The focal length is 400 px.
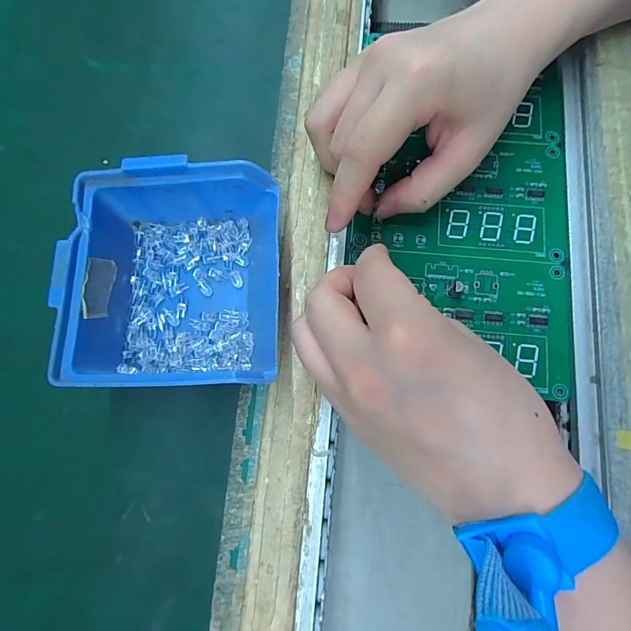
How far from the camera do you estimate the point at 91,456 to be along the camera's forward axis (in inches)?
8.02

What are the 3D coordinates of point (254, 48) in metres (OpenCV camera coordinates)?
(-0.039, -0.172, 0.255)

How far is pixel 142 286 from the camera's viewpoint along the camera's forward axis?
219 millimetres

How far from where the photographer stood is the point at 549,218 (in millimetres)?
232

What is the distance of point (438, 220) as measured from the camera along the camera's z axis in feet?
0.768

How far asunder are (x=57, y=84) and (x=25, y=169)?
0.203 ft

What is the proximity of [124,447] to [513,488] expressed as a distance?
0.591 feet

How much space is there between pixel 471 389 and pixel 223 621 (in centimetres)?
15.6

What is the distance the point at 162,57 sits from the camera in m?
0.257

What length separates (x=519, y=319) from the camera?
220 mm

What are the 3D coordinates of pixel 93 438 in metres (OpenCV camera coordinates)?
(-0.116, 0.064, 0.206)

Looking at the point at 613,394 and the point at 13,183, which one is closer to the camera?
the point at 613,394

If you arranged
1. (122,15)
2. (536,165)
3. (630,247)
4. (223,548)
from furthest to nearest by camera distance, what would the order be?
(122,15)
(536,165)
(630,247)
(223,548)

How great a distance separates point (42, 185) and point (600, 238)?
32.5 cm

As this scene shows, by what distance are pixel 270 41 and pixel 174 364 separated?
21.3 centimetres

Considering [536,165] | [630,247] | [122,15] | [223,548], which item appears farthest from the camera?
[122,15]

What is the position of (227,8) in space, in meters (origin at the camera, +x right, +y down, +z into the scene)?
(-0.059, -0.205, 0.264)

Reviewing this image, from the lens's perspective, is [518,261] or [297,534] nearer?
[297,534]

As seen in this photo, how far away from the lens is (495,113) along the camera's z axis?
19.2 centimetres

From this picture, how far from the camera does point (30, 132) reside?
0.808ft

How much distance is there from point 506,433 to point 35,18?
0.379 m

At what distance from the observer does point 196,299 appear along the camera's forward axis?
21.6 centimetres

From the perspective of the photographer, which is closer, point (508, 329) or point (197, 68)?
point (508, 329)
